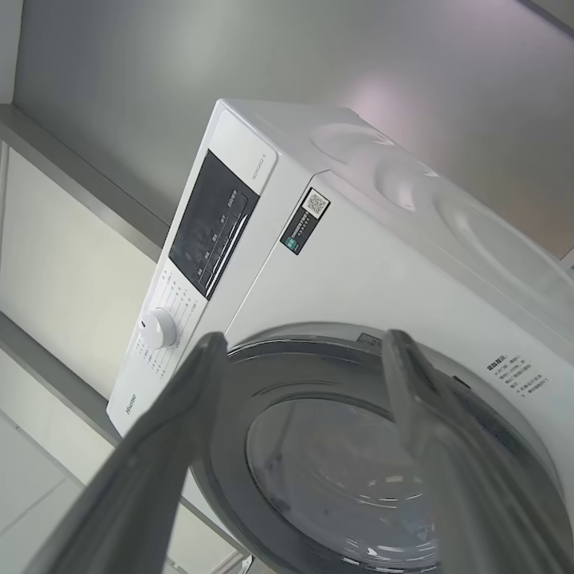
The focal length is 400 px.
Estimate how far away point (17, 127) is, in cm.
167.0
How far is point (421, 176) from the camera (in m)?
0.613
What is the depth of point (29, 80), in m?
1.671
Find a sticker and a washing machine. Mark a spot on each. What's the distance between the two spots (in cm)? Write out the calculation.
Sticker: pixel (306, 218), depth ≈ 39.7 cm
Washing machine: pixel (335, 249), depth ≈ 39.4 cm
Difference in the image plane ≈ 4.3 cm
Depth difference = 39.7 - 39.4 = 0.3 cm
Distance = sqrt(difference in the image plane^2 + depth difference^2) = sqrt(4.3^2 + 0.3^2) = 4.3 cm
